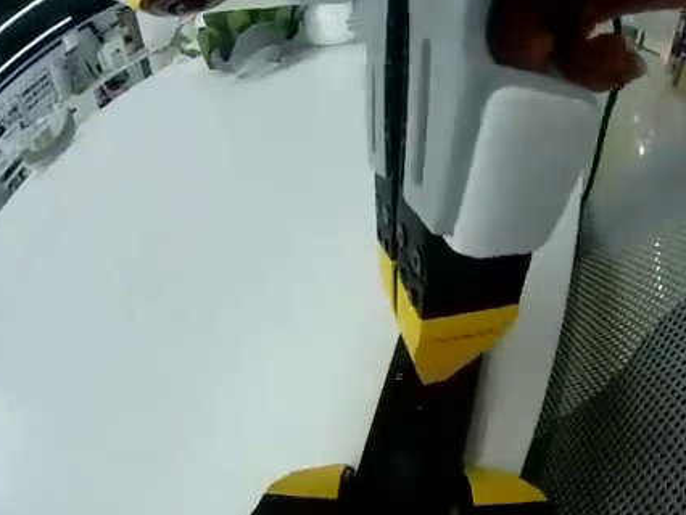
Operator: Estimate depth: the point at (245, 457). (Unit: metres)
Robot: 0.127 m.
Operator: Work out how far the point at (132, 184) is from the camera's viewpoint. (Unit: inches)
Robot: 12.5 in.
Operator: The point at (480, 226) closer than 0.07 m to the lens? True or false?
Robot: True.
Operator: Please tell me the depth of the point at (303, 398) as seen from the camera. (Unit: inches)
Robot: 5.6 in.
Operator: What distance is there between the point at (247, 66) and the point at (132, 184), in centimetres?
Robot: 28.3 cm.
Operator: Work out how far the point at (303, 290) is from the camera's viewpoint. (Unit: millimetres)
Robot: 181 mm.
